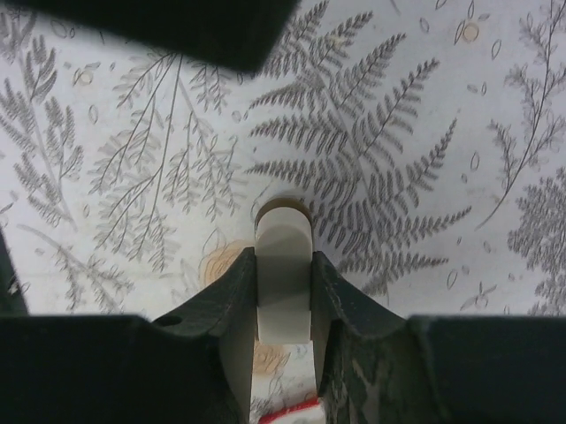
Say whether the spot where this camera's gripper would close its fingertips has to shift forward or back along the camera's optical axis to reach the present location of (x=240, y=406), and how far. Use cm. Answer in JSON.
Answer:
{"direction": "back", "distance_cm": 6.2}

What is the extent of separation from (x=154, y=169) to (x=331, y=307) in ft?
0.39

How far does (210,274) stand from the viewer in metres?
0.18

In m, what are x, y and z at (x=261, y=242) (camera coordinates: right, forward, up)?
(-0.009, 0.128, -0.010)

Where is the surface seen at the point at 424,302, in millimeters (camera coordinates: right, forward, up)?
(71, 178, -45)

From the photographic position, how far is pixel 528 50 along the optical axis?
0.16m

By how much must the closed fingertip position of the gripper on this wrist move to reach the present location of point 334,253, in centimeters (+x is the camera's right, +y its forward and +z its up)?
(2.5, 2.5, 0.0)

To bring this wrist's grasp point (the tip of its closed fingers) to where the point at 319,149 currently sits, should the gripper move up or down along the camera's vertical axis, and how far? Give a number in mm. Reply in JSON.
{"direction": "up", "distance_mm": 50}

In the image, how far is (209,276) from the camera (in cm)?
17.7

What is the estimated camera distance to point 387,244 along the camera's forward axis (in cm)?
17.3

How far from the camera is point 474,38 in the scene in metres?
0.16

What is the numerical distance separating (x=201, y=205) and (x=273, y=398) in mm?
113

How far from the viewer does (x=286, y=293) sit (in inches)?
5.36

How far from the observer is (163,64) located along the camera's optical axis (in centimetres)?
15.9

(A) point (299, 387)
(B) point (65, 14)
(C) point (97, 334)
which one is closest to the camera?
(C) point (97, 334)

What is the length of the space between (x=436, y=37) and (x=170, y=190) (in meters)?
0.14

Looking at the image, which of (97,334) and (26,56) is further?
(26,56)

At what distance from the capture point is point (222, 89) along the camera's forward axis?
0.16m

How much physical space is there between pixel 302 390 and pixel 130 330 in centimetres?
17.6

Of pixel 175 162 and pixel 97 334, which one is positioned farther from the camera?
pixel 175 162

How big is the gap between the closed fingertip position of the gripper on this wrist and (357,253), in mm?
44

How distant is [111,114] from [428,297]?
0.594 ft

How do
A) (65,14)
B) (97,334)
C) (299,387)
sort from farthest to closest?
1. (299,387)
2. (65,14)
3. (97,334)

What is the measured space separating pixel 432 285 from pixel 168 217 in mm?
138

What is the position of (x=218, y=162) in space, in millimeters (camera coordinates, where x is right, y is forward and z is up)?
(-32, 167, 26)

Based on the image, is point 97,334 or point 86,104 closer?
point 97,334

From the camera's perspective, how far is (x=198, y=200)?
17.0cm
